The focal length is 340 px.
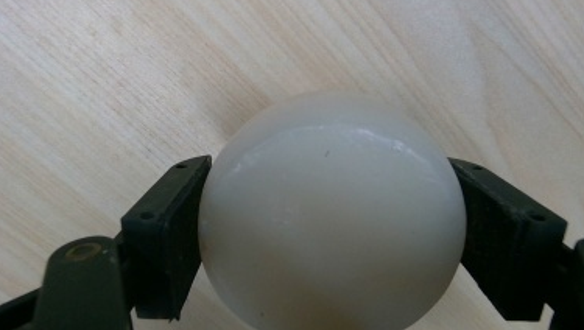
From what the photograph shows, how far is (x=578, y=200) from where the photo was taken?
0.455 feet

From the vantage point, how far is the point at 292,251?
0.250ft

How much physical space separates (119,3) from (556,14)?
15.4 cm

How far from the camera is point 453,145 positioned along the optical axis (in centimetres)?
13.2

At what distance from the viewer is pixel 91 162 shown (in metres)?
0.13

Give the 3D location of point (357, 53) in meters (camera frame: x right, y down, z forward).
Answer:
(0.024, -0.040, 0.121)

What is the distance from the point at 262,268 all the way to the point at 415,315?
0.04 meters

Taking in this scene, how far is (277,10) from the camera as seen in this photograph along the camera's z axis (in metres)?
0.12

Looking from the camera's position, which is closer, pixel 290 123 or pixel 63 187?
pixel 290 123

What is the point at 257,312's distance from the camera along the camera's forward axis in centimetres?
8.3

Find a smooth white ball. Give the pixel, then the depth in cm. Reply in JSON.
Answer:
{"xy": [332, 221], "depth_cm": 7.4}

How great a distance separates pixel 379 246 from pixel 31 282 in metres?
0.16

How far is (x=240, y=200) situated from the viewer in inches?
2.95

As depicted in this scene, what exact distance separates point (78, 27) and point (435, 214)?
13.0cm

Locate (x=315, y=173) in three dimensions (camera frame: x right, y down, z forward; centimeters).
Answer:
(0.5, 0.2, 7.1)

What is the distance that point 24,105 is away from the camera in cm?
12.6

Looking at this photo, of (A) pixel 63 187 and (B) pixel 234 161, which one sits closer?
(B) pixel 234 161
